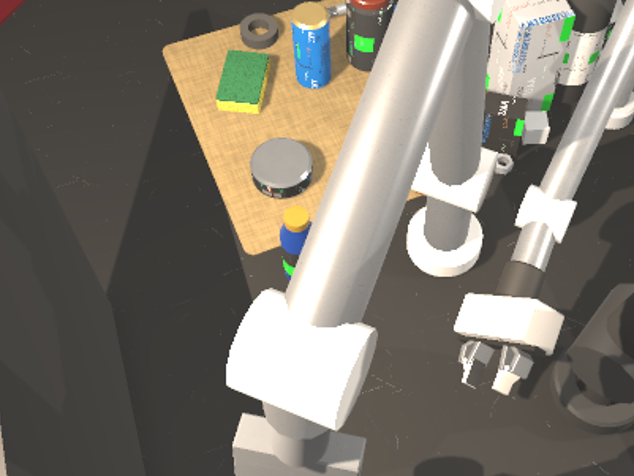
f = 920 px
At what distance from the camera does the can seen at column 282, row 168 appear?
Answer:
~127 cm
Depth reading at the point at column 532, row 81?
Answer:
~127 cm
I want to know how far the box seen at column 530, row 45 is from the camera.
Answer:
~120 cm
